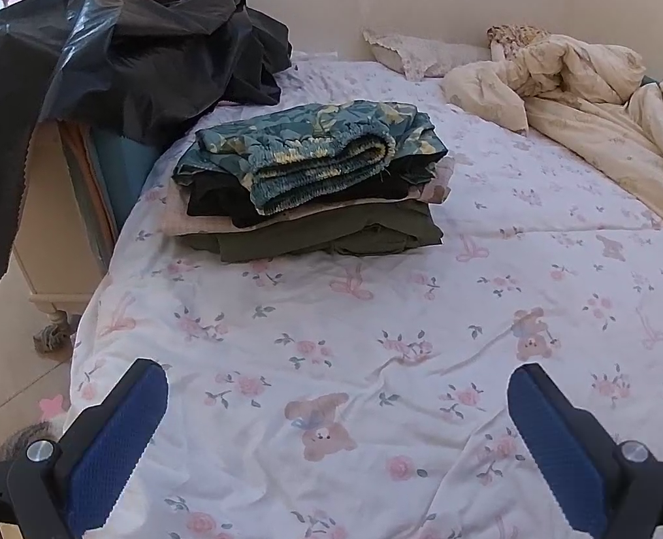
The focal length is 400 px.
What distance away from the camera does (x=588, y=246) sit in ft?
1.671

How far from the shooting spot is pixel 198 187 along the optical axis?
0.412m

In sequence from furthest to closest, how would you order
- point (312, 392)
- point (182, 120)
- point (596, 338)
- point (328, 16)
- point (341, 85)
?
1. point (328, 16)
2. point (341, 85)
3. point (182, 120)
4. point (596, 338)
5. point (312, 392)

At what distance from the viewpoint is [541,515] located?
0.748 feet

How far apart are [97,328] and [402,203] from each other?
34.7 cm

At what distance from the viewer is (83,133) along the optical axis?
350 mm

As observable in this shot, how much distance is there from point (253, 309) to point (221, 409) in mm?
119

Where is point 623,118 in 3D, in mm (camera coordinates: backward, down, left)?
(-759, -369, -735)

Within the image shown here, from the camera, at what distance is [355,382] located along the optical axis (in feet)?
1.069

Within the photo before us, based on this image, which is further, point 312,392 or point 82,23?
point 82,23

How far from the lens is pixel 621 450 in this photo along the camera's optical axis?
6.2cm

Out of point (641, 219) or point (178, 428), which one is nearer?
point (178, 428)

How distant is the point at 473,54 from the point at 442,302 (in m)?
1.325

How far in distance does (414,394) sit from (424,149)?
23.9 centimetres

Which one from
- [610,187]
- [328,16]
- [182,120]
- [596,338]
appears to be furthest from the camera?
[328,16]

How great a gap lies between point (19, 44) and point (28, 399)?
0.780 metres

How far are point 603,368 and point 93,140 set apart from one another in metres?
0.595

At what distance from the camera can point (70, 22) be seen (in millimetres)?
432

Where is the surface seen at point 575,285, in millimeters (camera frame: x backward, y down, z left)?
(-440, 23, -307)

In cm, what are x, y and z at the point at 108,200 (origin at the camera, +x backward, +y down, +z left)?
(-41.4, -7.8, 26.2)

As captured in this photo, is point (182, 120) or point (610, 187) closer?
point (182, 120)

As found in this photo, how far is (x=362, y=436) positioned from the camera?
0.285 m

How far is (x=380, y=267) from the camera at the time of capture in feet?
1.466
